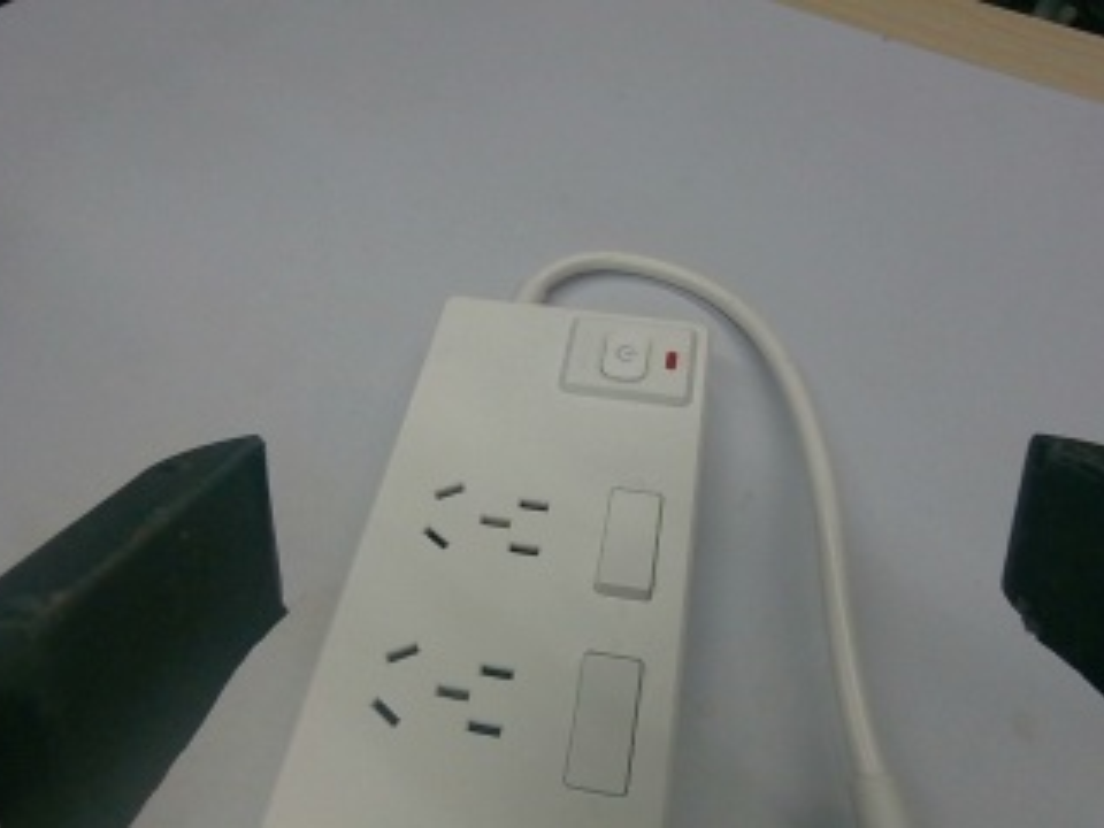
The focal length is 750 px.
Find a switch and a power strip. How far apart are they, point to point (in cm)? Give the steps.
Switch: pixel (608, 705), depth: about 16.9 cm
Power strip: pixel (491, 708), depth: about 16.9 cm
Offset across the image: about 2.6 cm
Depth offset = 16.9 - 16.9 = 0.0 cm
Straight-line distance = sqrt(offset across the image^2 + depth offset^2) = sqrt(2.6^2 + 0.0^2) = 2.6 cm
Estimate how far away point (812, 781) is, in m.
0.18
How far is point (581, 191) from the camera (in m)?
0.30
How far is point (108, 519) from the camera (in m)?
0.07
